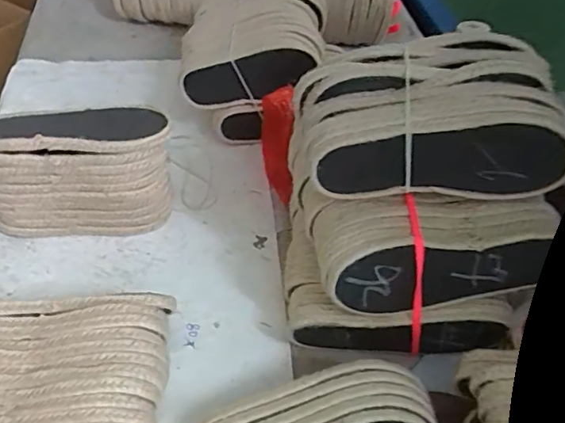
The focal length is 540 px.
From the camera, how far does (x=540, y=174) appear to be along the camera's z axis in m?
0.363

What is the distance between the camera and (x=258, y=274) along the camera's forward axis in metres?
0.515

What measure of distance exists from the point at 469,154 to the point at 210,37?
355mm

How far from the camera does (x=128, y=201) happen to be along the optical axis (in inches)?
19.84

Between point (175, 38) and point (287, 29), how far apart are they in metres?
0.271

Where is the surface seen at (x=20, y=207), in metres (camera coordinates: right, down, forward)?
(-0.245, -0.003, 0.501)

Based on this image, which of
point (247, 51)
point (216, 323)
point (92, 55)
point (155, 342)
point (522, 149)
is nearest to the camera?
point (522, 149)

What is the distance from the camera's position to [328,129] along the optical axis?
0.367 m

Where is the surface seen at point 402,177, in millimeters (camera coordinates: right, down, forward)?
(85, -24, 380)

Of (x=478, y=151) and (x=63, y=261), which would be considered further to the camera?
(x=63, y=261)

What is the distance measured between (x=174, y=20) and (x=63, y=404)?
22.83 inches

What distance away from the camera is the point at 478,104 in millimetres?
349

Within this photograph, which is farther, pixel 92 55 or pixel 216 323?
pixel 92 55

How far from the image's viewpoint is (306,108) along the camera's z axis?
0.401m

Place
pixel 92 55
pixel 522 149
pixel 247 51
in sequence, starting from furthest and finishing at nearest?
pixel 92 55 → pixel 247 51 → pixel 522 149

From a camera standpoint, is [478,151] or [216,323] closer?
[478,151]

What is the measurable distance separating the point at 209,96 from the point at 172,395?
31.6 cm

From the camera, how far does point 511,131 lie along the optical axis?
34.1cm

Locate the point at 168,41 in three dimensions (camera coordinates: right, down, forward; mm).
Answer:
(-161, -240, 764)

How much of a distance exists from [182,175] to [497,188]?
1.116 feet

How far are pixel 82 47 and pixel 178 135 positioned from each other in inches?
9.88

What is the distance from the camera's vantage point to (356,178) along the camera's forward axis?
14.96 inches

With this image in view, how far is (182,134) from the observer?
63.5 centimetres
